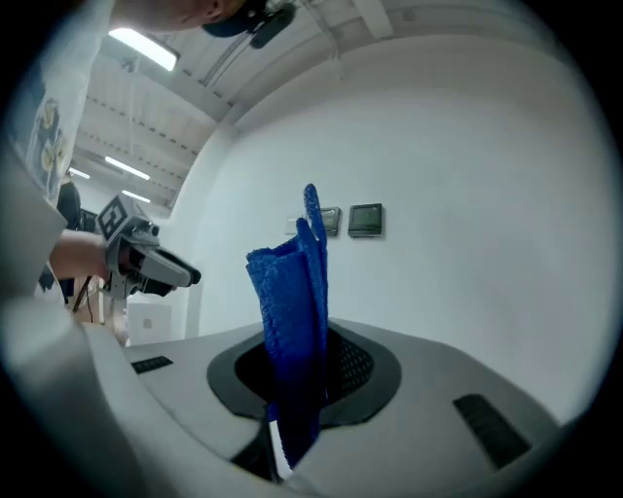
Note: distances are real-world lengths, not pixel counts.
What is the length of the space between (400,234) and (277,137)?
97.5 centimetres

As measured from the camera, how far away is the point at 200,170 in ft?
4.334

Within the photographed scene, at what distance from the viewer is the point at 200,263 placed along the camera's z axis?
1033mm

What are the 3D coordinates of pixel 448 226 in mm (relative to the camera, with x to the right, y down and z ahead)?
(298, -43, 251)

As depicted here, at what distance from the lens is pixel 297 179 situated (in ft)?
1.917

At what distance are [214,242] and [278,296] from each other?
3.558ft

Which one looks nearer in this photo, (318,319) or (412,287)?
(318,319)

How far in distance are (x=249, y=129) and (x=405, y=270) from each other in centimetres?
197.9

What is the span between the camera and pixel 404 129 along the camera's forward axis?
36.5cm

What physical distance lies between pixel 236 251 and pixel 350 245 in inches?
23.54

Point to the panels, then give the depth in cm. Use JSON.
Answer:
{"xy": [367, 221], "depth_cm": 36.0}

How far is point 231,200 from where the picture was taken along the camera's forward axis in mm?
940

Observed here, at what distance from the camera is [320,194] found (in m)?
0.489

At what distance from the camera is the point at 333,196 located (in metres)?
0.456

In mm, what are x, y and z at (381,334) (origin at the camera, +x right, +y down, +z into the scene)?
(142, 180, 257)

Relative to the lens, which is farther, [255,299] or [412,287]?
[255,299]

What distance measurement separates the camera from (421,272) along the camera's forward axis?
0.264 m

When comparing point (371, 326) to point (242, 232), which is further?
point (242, 232)
